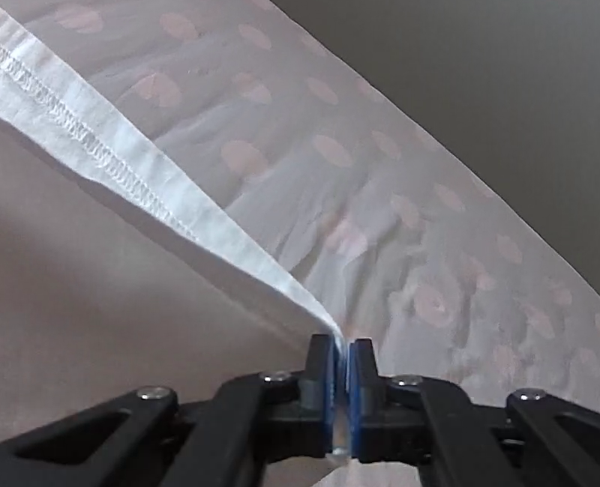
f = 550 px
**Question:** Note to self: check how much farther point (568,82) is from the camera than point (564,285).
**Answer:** 57.8 centimeters.

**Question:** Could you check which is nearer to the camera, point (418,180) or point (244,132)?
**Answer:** Point (244,132).

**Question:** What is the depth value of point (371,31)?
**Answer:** 178.2 centimeters.

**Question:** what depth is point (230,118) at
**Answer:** 73.0 centimeters.

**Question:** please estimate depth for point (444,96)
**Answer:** 179.7 centimeters.

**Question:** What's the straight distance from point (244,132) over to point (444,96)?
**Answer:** 125.3 centimeters.

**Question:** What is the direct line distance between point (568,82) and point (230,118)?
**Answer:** 137.4 centimeters.

